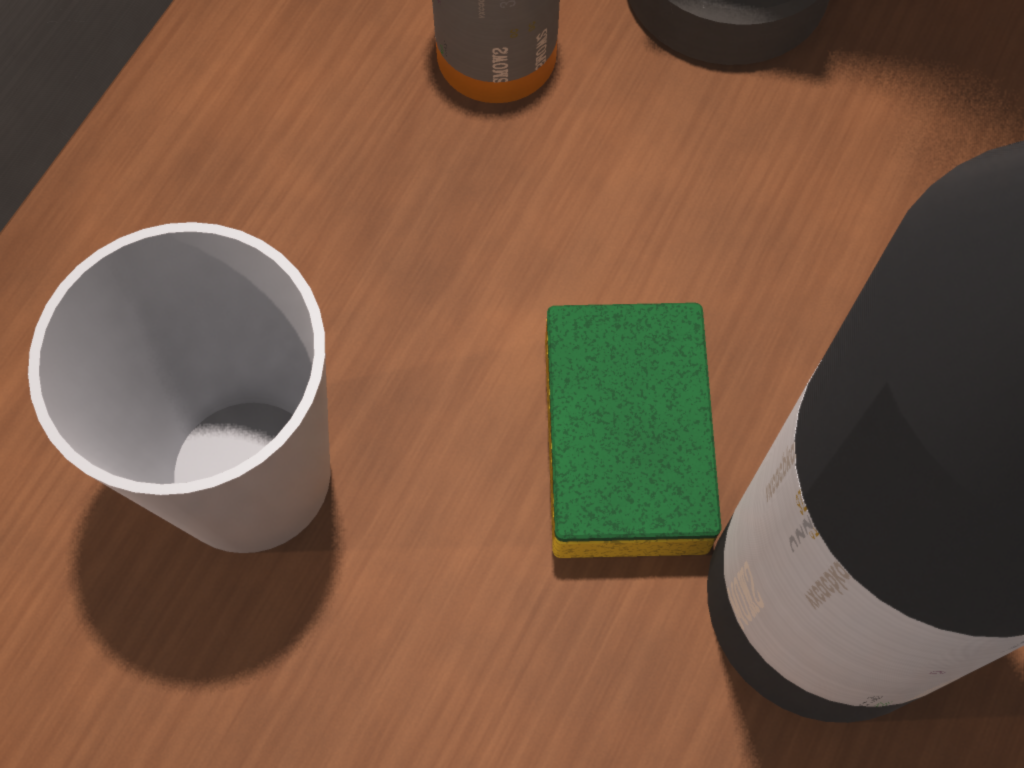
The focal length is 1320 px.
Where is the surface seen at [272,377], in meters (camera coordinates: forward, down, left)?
(0.470, -0.002, 0.085)

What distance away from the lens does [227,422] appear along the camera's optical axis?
490 mm

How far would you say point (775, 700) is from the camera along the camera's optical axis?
0.45 m

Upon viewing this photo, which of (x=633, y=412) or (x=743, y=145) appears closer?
(x=633, y=412)

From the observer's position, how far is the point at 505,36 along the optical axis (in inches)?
19.85

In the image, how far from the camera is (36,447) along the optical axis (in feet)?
1.61

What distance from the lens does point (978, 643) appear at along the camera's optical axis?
317mm

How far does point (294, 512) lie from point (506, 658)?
9.0cm

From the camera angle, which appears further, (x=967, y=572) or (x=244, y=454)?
(x=244, y=454)

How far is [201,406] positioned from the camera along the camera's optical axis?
48.3 centimetres

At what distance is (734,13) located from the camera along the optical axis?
52.2cm

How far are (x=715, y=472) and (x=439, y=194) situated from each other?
16.3cm

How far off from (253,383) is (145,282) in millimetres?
77

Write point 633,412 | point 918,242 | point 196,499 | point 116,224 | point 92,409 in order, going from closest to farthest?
point 918,242 < point 196,499 < point 92,409 < point 633,412 < point 116,224

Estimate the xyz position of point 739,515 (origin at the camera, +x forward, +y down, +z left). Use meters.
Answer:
(0.412, 0.041, -0.071)

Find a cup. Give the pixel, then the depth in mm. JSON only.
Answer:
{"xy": [191, 382], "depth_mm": 467}

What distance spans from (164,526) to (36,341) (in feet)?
0.39

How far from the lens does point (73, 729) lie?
17.82 inches
